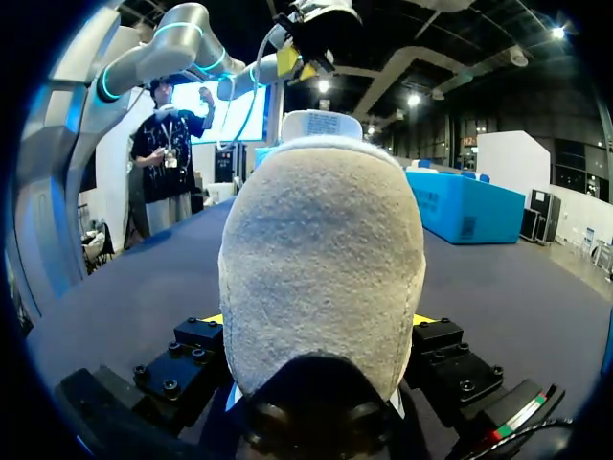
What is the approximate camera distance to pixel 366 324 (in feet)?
0.169

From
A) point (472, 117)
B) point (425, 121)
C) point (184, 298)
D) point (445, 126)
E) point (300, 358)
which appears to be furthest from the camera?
point (425, 121)

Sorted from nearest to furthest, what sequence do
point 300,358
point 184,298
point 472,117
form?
point 300,358
point 184,298
point 472,117

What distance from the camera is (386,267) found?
0.179 feet

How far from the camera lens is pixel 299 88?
533.5 centimetres

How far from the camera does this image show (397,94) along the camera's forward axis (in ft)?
16.494

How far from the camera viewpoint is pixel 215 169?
432.1 centimetres

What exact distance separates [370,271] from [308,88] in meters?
7.213

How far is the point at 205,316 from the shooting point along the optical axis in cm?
14.6

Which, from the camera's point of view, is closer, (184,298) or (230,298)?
(230,298)

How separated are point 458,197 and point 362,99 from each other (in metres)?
6.845

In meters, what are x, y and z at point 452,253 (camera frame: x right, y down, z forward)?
(0.240, 0.032, 0.307)

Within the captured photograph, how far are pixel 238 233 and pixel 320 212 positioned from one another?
0.98 inches

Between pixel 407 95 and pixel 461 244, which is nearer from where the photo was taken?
pixel 461 244

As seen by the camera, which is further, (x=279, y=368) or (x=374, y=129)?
(x=374, y=129)

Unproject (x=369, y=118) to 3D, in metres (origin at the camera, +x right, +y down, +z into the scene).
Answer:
(1.751, -4.149, 6.126)

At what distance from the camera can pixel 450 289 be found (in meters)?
0.199

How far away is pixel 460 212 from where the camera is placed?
13.13 inches

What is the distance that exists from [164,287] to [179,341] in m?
0.163

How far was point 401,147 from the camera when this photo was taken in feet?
20.469

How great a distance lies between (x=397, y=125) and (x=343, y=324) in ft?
25.446

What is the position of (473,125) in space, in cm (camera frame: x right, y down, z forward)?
(463.4, -333.0, 404.8)

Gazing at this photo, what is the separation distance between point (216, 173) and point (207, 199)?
971 mm
